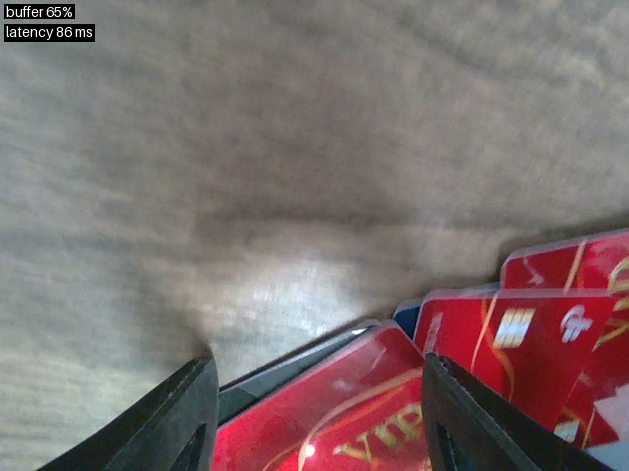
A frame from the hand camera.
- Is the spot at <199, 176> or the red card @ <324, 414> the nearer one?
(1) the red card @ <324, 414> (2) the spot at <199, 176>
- (2) the spot at <199, 176>
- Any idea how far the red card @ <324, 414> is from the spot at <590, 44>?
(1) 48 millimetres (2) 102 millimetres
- (2) 102 millimetres
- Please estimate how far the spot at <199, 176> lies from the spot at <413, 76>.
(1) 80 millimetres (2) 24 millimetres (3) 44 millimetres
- (3) 44 millimetres
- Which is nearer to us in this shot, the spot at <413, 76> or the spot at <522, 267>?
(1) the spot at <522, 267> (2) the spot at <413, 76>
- (2) the spot at <413, 76>
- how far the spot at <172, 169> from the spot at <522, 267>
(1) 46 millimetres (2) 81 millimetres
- (2) 81 millimetres
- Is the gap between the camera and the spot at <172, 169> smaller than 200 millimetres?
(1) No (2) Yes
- (2) Yes
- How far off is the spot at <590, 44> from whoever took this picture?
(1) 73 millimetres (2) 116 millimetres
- (1) 73 millimetres
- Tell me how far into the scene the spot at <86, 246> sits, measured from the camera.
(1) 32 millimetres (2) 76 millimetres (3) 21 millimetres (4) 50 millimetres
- (2) 76 millimetres
